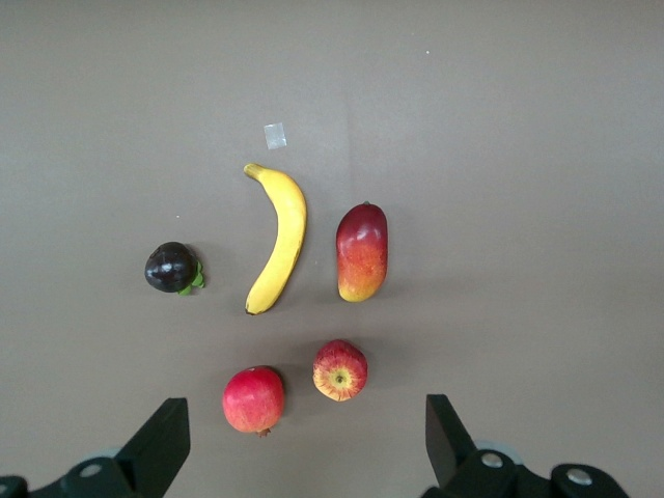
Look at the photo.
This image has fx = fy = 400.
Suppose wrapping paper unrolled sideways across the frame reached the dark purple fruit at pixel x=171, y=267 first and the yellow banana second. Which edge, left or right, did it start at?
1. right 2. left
2. left
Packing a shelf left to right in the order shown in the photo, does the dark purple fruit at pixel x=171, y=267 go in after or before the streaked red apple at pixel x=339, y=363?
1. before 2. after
1. before
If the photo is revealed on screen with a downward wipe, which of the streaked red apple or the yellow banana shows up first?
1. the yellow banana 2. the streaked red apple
1. the yellow banana
